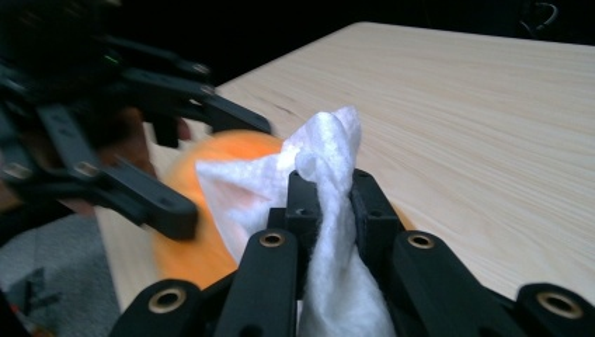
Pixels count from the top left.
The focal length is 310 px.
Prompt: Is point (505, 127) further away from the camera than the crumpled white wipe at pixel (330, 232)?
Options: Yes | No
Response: Yes

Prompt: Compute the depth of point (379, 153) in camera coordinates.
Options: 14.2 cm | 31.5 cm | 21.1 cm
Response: 31.5 cm

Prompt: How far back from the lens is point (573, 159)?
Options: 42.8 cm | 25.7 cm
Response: 25.7 cm

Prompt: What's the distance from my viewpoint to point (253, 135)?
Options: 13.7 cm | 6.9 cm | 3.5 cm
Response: 13.7 cm

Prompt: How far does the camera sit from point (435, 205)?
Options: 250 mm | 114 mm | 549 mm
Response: 250 mm

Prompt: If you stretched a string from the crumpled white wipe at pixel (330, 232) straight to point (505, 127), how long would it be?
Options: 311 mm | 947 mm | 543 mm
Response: 311 mm

